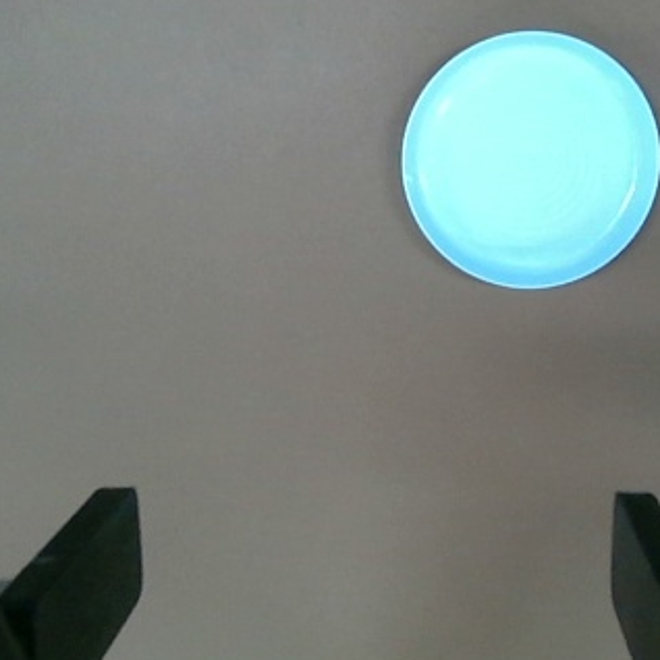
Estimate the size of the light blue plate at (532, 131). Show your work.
True size ≈ 18.6 cm
Edges: (531, 32), (531, 287)
Size in the image = 287 − 32 = 255 px
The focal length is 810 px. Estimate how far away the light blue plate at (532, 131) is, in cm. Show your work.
Depth = focal length × true size ÷ size in the image = 810 × 18.6 ÷ 255 = 59.1 cm
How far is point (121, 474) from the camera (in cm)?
65.4
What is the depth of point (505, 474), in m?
0.635
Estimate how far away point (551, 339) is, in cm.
61.9
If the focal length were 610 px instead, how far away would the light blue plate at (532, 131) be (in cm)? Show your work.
Depth = focal length × true size ÷ size in the image = 610 × 18.6 ÷ 255 = 44.5 cm
